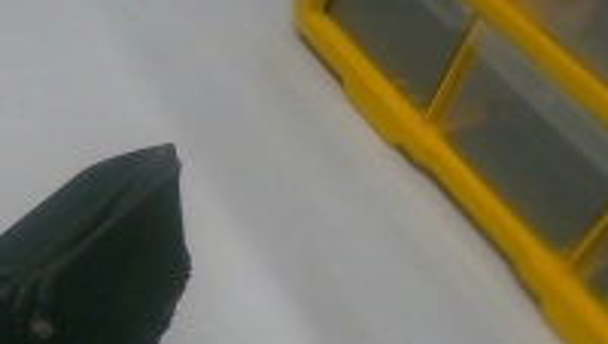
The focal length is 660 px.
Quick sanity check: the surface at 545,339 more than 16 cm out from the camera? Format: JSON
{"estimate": true}
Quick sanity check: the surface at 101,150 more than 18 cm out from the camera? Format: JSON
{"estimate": true}
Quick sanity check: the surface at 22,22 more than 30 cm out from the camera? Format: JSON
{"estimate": true}
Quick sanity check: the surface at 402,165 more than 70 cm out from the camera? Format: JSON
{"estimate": false}
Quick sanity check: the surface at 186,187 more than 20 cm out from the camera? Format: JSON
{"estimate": true}
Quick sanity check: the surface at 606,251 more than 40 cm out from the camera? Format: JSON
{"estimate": false}
